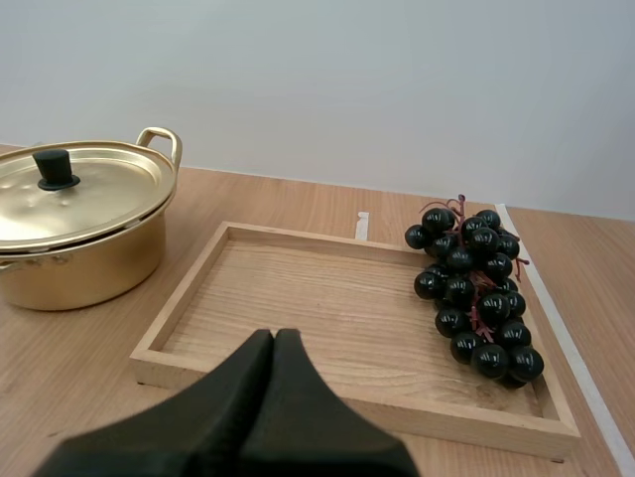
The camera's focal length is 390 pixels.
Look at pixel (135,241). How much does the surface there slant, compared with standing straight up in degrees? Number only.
19
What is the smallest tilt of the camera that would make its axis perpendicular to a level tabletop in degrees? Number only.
55
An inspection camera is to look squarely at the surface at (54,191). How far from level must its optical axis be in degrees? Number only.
80
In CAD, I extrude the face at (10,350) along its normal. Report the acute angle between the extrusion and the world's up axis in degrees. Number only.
0
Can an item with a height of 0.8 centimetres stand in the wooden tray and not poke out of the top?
Yes.
